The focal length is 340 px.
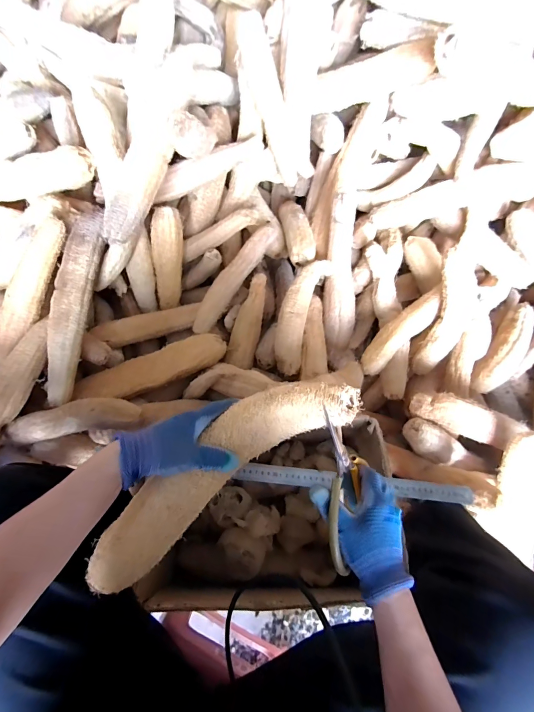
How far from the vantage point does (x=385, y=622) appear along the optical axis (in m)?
0.32

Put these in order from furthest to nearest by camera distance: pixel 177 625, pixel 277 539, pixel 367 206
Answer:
pixel 367 206, pixel 277 539, pixel 177 625

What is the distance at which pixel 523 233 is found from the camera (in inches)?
39.76

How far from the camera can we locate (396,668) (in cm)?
30.1

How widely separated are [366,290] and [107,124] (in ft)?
2.28

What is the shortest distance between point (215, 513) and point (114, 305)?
661 mm

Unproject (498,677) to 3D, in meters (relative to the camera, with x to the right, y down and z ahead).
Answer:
(0.230, 0.320, 0.323)

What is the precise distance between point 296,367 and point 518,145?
93.8 centimetres

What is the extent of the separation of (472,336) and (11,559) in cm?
90.3

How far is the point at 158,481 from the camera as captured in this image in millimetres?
369

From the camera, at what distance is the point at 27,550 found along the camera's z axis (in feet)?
0.90

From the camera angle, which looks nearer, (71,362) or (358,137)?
(71,362)

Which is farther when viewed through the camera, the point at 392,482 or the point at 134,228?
the point at 134,228

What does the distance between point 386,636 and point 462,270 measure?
721mm

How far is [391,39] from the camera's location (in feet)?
2.60

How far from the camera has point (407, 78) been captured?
0.81 meters

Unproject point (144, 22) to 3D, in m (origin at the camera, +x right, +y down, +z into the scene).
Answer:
(-0.261, -0.699, 0.746)

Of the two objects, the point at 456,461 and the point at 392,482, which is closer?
the point at 392,482

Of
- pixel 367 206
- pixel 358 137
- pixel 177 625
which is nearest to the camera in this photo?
pixel 177 625

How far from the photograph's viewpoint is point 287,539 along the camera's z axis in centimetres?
63.3

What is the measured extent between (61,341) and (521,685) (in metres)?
0.85

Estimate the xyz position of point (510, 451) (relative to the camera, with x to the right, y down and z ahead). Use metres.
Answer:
(0.470, 0.189, 0.658)

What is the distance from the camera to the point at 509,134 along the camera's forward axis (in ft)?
3.36
